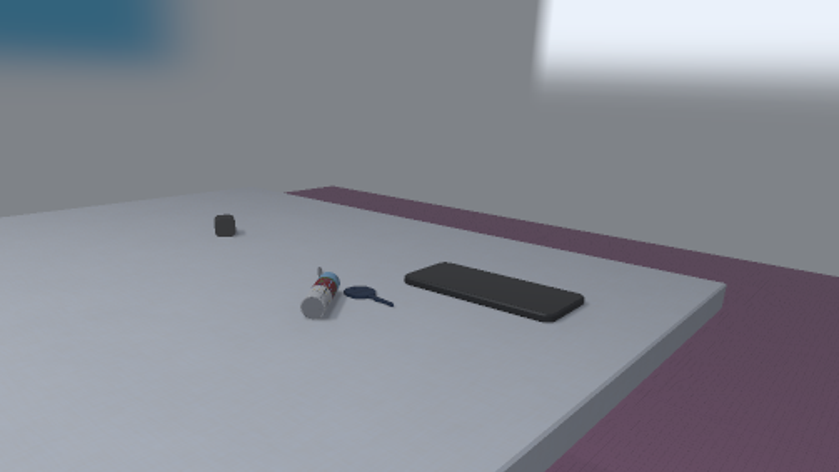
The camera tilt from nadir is 77 degrees.
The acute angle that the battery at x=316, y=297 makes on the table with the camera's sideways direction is 87 degrees.
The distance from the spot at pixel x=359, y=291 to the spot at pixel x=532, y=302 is 15.7 cm.
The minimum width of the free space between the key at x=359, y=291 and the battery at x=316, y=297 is 0.5 cm.
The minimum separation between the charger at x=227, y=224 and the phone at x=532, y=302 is 26.2 cm.
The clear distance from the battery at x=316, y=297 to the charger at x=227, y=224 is 24.0 cm.
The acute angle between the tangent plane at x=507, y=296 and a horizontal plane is 2 degrees.
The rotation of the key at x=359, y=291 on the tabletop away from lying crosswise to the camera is 45 degrees.
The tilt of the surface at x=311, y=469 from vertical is 90 degrees.
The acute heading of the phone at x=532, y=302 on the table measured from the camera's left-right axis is 36 degrees.
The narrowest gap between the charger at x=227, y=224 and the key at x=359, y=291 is 24.8 cm.
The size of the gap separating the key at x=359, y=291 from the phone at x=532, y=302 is 4.1 cm.
